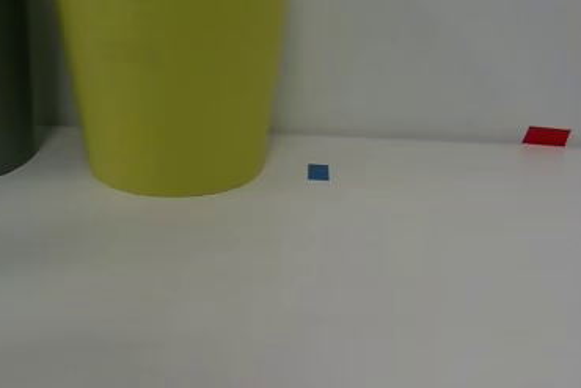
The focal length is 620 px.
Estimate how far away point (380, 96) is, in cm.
62.4
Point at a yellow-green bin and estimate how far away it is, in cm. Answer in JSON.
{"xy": [173, 10], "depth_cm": 42.0}
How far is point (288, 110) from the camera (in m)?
0.638
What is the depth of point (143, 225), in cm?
45.7
